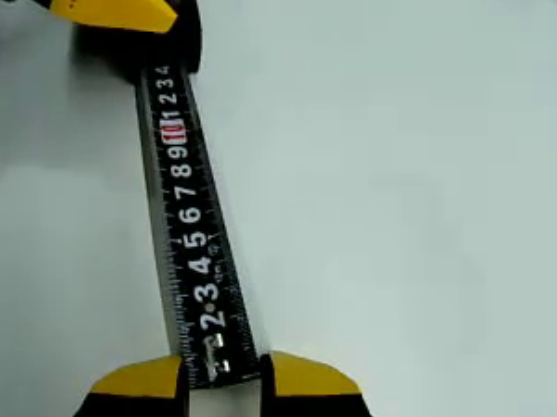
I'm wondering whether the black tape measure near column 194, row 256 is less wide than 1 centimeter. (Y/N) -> N
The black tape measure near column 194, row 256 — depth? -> 129 millimeters
